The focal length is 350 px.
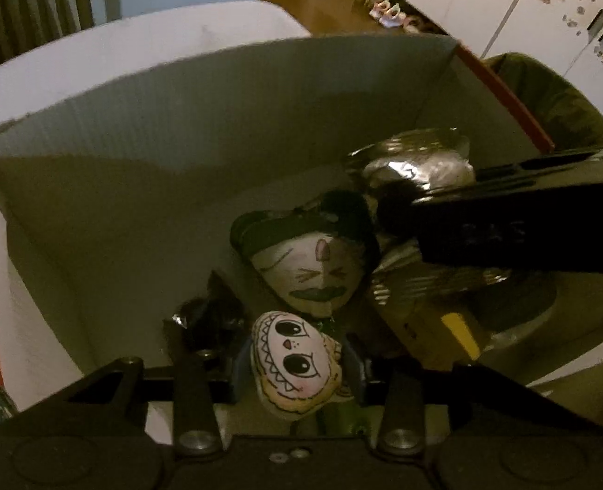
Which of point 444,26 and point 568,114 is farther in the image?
point 444,26

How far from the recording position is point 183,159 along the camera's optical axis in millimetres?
167

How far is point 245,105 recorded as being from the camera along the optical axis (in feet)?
0.523

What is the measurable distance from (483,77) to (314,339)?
181mm

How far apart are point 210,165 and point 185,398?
0.136m

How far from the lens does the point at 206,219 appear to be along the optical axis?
205mm

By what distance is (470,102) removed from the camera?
191mm

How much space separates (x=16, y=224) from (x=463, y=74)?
0.264 metres

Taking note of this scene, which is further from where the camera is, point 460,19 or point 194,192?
point 460,19

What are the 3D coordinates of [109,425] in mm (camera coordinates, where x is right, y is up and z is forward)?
(-40, -37, 57)

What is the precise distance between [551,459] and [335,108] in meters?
0.193

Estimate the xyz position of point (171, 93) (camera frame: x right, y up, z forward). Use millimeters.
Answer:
(-55, 65, 131)

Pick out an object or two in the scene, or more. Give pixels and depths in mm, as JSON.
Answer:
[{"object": "dark cap", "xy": [285, 229], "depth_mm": 172}, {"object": "small cartoon-face plush", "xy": [293, 362], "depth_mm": 122}]

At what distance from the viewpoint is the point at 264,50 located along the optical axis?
0.447 ft

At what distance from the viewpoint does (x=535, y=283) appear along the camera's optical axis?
0.155 metres

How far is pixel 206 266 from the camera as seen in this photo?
0.192 meters

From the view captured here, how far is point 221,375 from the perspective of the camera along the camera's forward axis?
9.9 centimetres

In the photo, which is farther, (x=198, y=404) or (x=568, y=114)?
(x=568, y=114)
